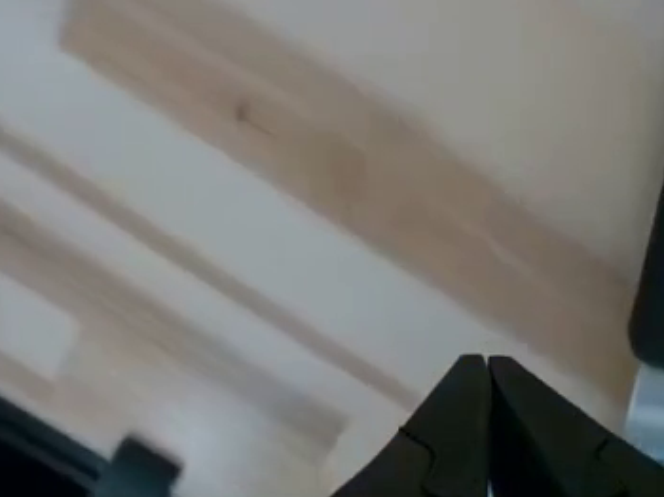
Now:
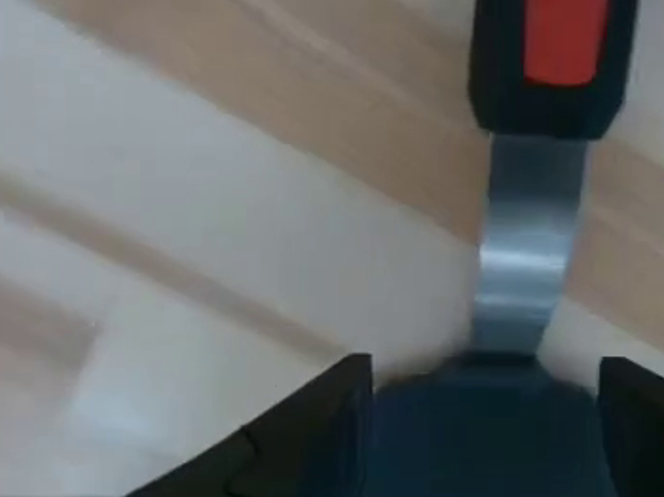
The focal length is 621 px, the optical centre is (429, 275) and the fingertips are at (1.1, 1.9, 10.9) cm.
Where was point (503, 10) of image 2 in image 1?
[659, 296]
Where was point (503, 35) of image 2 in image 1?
[657, 313]
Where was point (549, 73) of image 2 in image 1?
out of view
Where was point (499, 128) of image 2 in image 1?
[650, 362]
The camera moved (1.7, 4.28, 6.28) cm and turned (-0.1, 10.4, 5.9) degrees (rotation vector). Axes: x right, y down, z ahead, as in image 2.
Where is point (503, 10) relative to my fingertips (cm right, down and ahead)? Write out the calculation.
In image 1: (659, 296)
Lens distortion: small
Without the rotation = (659, 296) rotated by (0.1, -10.4, -5.9) degrees = (539, 277)
Disparity in y = 277 - 10 = 267 px
Pixels from centre = 277 - 275 = 2 px
Depth = (focal length * move down - pixels from centre * move ahead) / disparity = (621 * 4.28 - 2 * 6.28) / 267 = (2657.88 - 12.56) / 267 = 2645.32 / 267 = 9.9 cm
Right of the camera = (x - centre x) * depth / focal length = (503 - 429) * 9.9 / 621 = 1.2 cm
Down from the camera = (y - centre y) * depth / focal length = (10 - 275) * 9.9 / 621 = -4.2 cm
From the fingertips = (right, down, depth) - fingertips = (1.2, -4.2, 9.9) - (1.1, 1.9, 10.9) = (0.1, -6.1, -1.0) cm
Between the fingers? no
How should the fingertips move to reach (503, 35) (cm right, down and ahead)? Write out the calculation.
In image 1: (657, 313)
Lens distortion: small
Without the rotation = (657, 313) rotated by (0.1, -10.4, -5.9) degrees = (538, 293)
Disparity in y = 293 - 35 = 258 px
Pixels from centre = 293 - 275 = 18 px
Depth = (focal length * move down - pixels from centre * move ahead) / disparity = (621 * 4.28 - 18 * 6.28) / 258 = (2657.88 - 113.04) / 258 = 2544.84 / 258 = 9.9 cm
Right of the camera = (x - centre x) * depth / focal length = (503 - 429) * 9.9 / 621 = 1.2 cm
Down from the camera = (y - centre y) * depth / focal length = (35 - 275) * 9.9 / 621 = -3.8 cm
From the fingertips = (right, down, depth) - fingertips = (1.2, -3.8, 9.9) - (1.1, 1.9, 10.9) = (0.1, -5.7, -1.0) cm
Between the fingers? no
